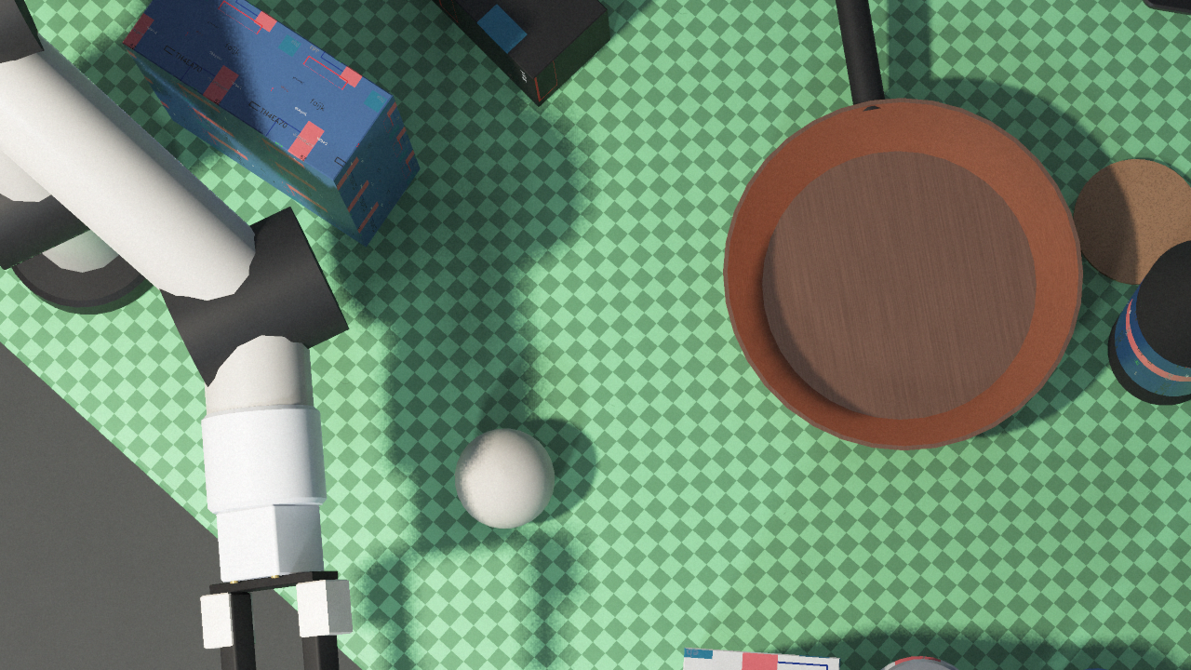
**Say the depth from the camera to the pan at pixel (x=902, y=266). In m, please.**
2.26

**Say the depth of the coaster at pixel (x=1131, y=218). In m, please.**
2.26

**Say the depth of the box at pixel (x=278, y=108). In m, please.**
2.08

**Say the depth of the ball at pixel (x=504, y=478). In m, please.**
2.18

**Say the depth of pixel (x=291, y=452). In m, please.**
2.02

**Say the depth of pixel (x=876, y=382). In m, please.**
2.24

